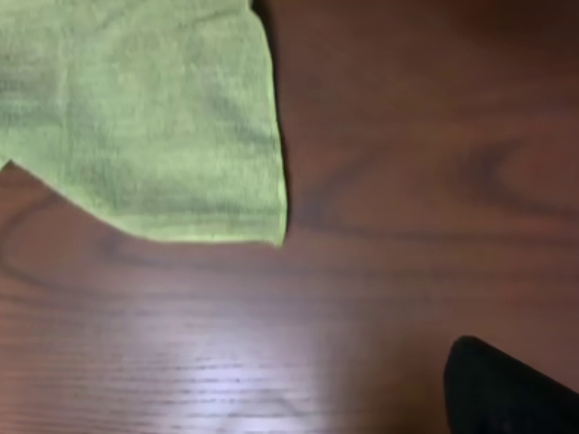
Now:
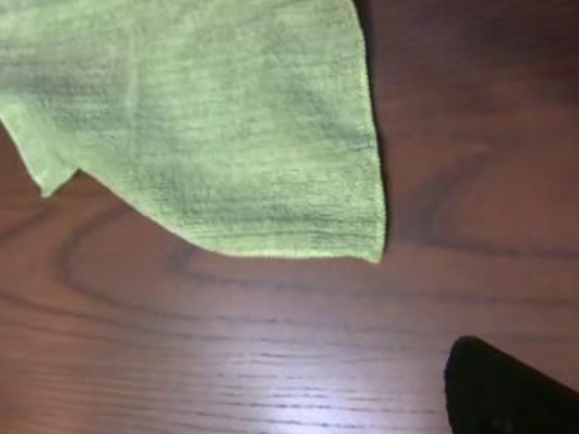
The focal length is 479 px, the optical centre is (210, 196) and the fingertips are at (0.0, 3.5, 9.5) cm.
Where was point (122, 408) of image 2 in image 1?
[58, 380]
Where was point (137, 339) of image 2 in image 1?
[70, 317]
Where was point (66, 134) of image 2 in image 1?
out of view
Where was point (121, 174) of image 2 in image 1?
[54, 168]
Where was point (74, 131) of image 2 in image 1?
[6, 127]
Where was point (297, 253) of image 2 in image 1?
[214, 238]
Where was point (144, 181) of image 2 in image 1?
[76, 175]
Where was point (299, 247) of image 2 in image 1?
[216, 233]
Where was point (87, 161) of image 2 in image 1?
[21, 155]
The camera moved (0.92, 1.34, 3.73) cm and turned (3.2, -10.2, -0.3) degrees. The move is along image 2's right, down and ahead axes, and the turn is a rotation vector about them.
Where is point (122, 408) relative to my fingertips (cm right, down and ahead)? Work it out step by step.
Same point in image 1: (58, 380)
Lens distortion: small
Corrected for the turn = (58, 380) rotated by (-3.2, 10.2, 0.3) degrees = (144, 403)
Disparity in x = 144 − 122 = 22 px
Pixels from centre = 144 − 210 = -66 px
Depth = (focal length × move right − pixels from centre × move ahead) / disparity = (479 × 0.92 − (-66) × 3.73) / 22 = (440.68 − (-246.18)) / 22 = 686.86 / 22 = 31.2 cm
Right of the camera = (x − centre x) × depth / focal length = (122 − 210) × 31.2 / 479 = -5.7 cm
Down from the camera = (y − centre y) × depth / focal length = (408 − 196) × 31.2 / 479 = 13.8 cm
From the fingertips = (right, down, depth) − fingertips = (-5.7, 13.8, 31.2) − (0.0, 3.5, 9.5) = (-5.7, 10.3, 21.7) cm
Between the fingers? no
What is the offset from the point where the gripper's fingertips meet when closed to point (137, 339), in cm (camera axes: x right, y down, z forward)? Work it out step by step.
Same point in image 1: (70, 317)
Lens distortion: small
Corrected for the turn = (70, 317) rotated by (-3.2, 10.2, 0.3) degrees = (157, 341)
Disparity in x = 157 − 137 = 20 px
Pixels from centre = 157 − 210 = -53 px
Depth = (focal length × move right − pixels from centre × move ahead) / disparity = (479 × 0.92 − (-53) × 3.73) / 20 = (440.68 − (-197.69)) / 20 = 638.37 / 20 = 31.9 cm
Right of the camera = (x − centre x) × depth / focal length = (137 − 210) × 31.9 / 479 = -4.9 cm
Down from the camera = (y − centre y) × depth / focal length = (339 − 196) × 31.9 / 479 = 9.5 cm
From the fingertips = (right, down, depth) − fingertips = (-4.9, 9.5, 31.9) − (0.0, 3.5, 9.5) = (-4.9, 6.0, 22.4) cm
Between the fingers? no
